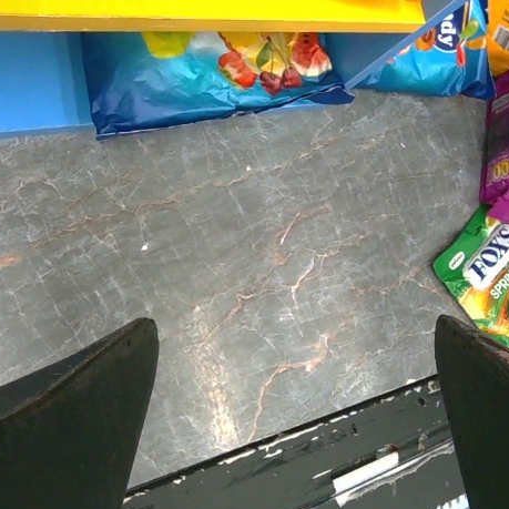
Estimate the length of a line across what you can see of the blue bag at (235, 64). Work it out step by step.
Actual size ~ 17.8 cm
Opposite edges: (88, 85), (325, 52)
Size in the image = sqrt((325 - 88)**2 + (85 - 52)**2) = 239 px
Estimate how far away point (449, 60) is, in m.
0.45
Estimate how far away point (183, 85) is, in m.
0.33
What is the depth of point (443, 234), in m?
0.48
